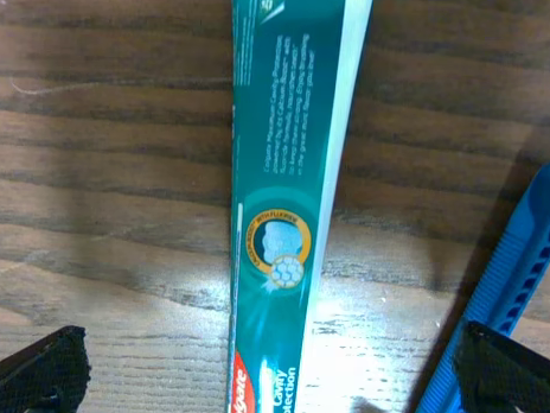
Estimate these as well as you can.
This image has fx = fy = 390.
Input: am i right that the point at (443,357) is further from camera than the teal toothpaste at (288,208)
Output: Yes.
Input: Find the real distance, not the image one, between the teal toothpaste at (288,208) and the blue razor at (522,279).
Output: My estimate is 6.1 centimetres.
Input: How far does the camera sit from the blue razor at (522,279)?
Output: Maybe 9.5 centimetres.
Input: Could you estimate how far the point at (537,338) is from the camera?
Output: Around 11.3 centimetres.
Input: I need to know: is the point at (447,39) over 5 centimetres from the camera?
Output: Yes.
